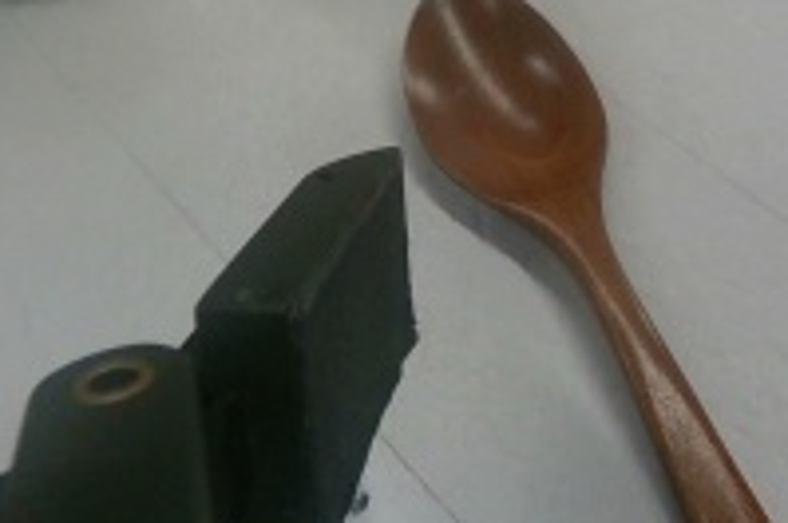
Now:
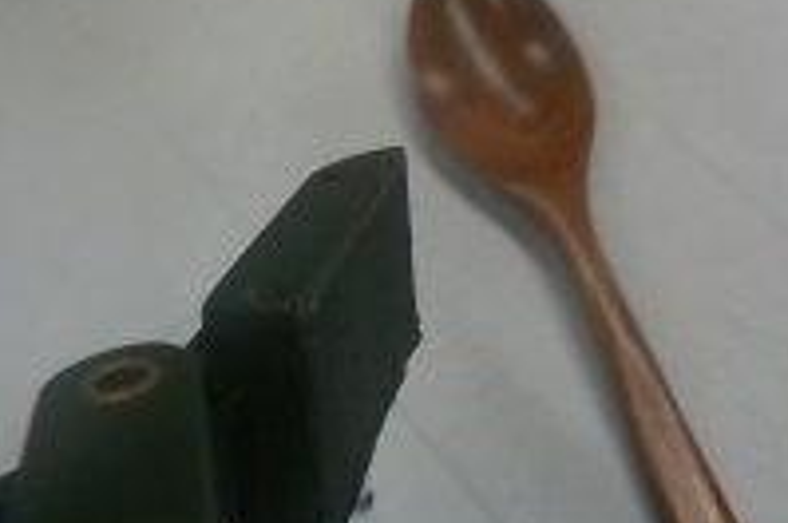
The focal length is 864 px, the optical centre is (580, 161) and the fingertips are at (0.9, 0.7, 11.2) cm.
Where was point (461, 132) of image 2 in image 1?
[463, 159]
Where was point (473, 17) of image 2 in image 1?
[472, 37]
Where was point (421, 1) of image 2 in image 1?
[417, 27]
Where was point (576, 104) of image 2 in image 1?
[585, 125]
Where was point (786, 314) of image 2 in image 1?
out of view
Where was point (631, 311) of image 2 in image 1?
[654, 331]
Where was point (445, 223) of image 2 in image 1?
[448, 255]
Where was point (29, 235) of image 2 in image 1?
out of view
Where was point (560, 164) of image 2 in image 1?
[570, 182]
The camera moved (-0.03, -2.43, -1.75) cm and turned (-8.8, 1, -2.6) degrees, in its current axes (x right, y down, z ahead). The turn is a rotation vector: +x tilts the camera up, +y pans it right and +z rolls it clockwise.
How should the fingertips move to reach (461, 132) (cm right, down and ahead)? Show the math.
Match in image 1: (463, 159)
Lens distortion: small
Corrected for the turn = (463, 159) rotated by (8.8, -1, 2.6) degrees = (449, 19)
Disparity in y = 19 − 132 = -113 px
Pixels from centre = 19 − 161 = -142 px
Depth = (focal length × move down − pixels from centre × move ahead) ÷ disparity = (864 × (-2.43) − (-142) × (-1.75)) ÷ (-113) = (-2099.52 − 248.5) ÷ (-113) = -2348.02 ÷ (-113) = 20.8 cm
Right of the camera = (x − centre x) × depth ÷ focal length = (461 − 580) × 20.8 ÷ 864 = -2.9 cm
Down from the camera = (y − centre y) × depth ÷ focal length = (132 − 161) × 20.8 ÷ 864 = -0.7 cm
From the fingertips = (right, down, depth) − fingertips = (-2.9, -0.7, 20.8) − (0.9, 0.7, 11.2) = (-3.8, -1.4, 9.6) cm
Would the fingertips close on that exact spot? no
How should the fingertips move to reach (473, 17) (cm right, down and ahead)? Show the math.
Match in image 1: (472, 37)
Lens distortion: small
Corrected for the turn = (472, 37) rotated by (8.8, -1, 2.6) degrees = (462, -108)
Disparity in y = -108 − 17 = -125 px
Pixels from centre = -108 − 161 = -269 px
Depth = (focal length × move down − pixels from centre × move ahead) ÷ disparity = (864 × (-2.43) − (-269) × (-1.75)) ÷ (-125) = (-2099.52 − 470.75) ÷ (-125) = -2570.27 ÷ (-125) = 20.6 cm
Right of the camera = (x − centre x) × depth ÷ focal length = (473 − 580) × 20.6 ÷ 864 = -2.6 cm
Down from the camera = (y − centre y) × depth ÷ focal length = (17 − 161) × 20.6 ÷ 864 = -3.4 cm
From the fingertips = (right, down, depth) − fingertips = (-2.6, -3.4, 20.6) − (0.9, 0.7, 11.2) = (-3.5, -4.1, 9.4) cm
Would the fingertips close on that exact spot? no
